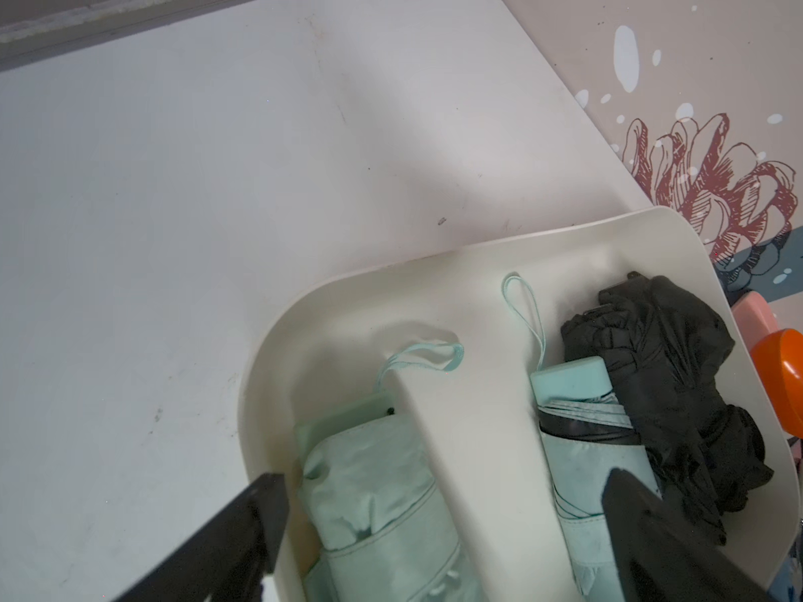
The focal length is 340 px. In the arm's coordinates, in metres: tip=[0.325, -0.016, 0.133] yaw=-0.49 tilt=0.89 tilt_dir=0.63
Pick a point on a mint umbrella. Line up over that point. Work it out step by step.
Mint umbrella: pixel (376, 501)
Going straight down, the gripper lands at: (372, 456)
Offset right in the picture ≈ 0.002 m
Offset up in the picture ≈ -0.017 m
Picture right, in the arm's axes = (cos(yaw), sin(yaw)) = (cos(-0.49), sin(-0.49)) = (0.882, -0.471)
Picture up, in the arm's axes = (-sin(yaw), cos(yaw)) = (0.471, 0.882)
Move = offset right × picture right + offset up × picture up = 0.002 × (0.882, -0.471) + (-0.017) × (0.471, 0.882) = (-0.006, -0.016) m
New position = tip + move = (0.325, -0.016) + (-0.006, -0.016) = (0.319, -0.032) m
Distance to move = √((-0.006)² + (-0.016)²) = 0.017 m
Already lined up (within 0.02 m)? 0.017 < 0.02, so yes
